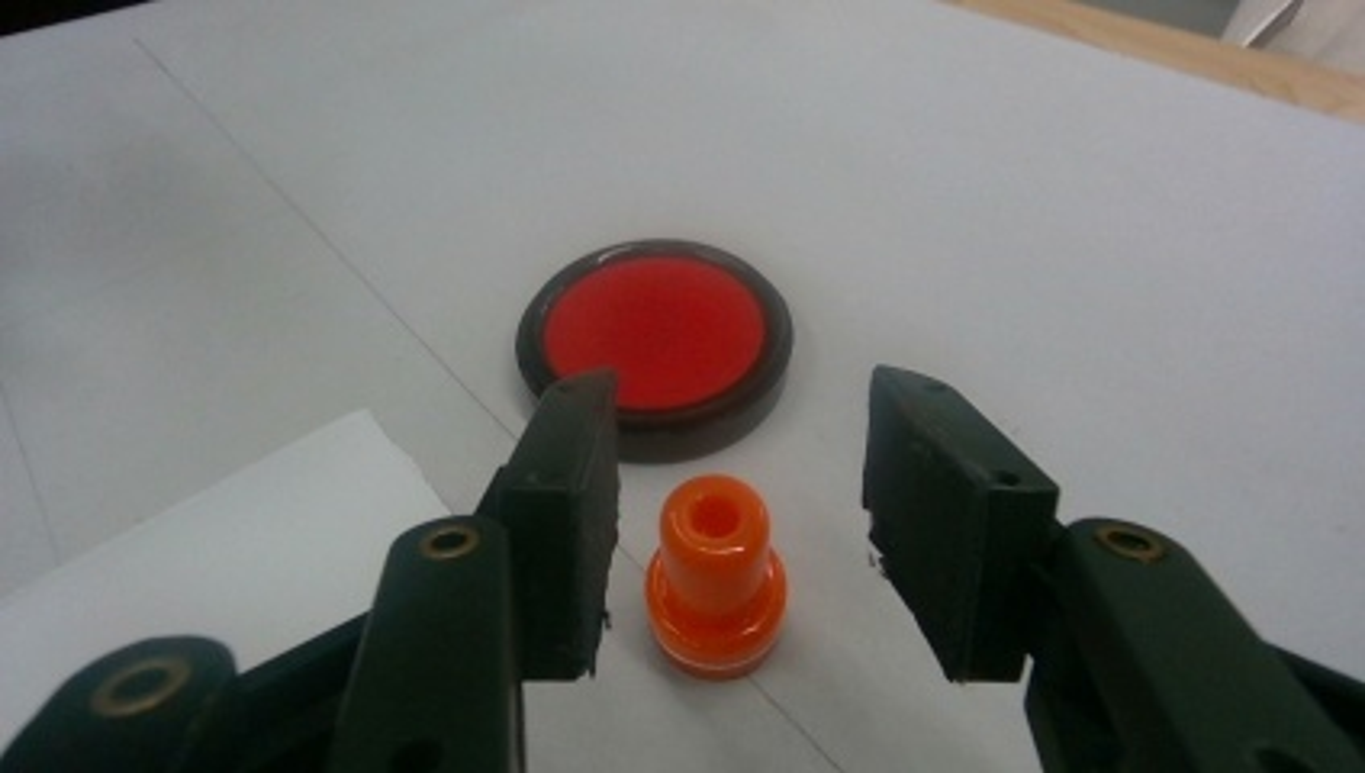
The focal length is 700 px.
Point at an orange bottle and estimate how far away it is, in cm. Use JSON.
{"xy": [719, 578], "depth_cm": 11.2}
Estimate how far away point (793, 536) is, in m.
0.148
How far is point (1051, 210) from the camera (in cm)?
21.9
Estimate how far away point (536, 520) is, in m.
0.072
